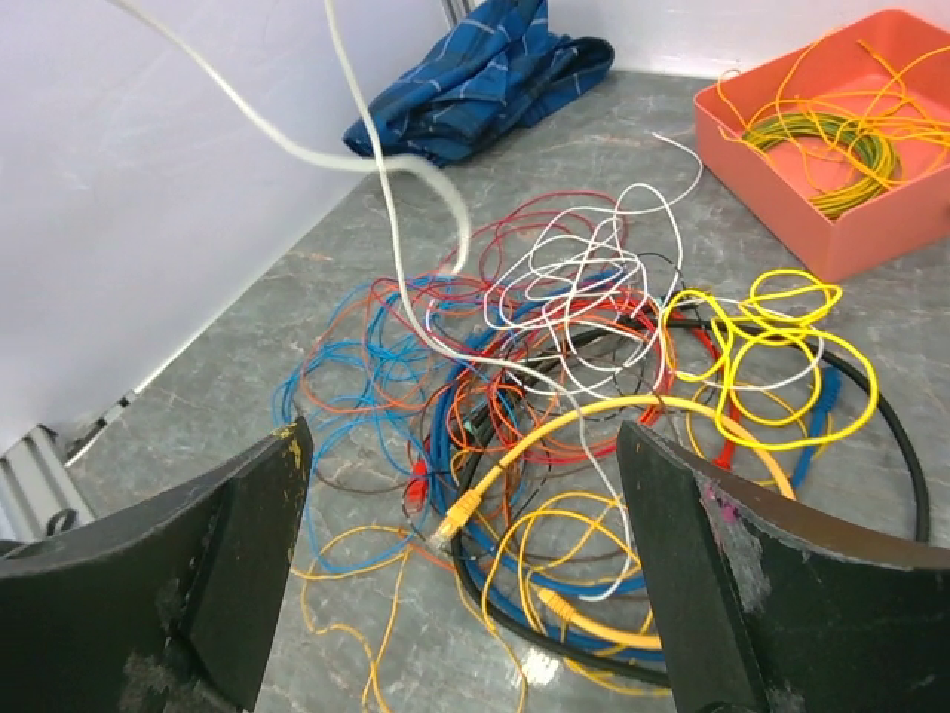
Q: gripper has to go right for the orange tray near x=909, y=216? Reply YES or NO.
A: YES
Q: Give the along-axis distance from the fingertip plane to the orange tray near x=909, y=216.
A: 23.5 cm from the fingertips.
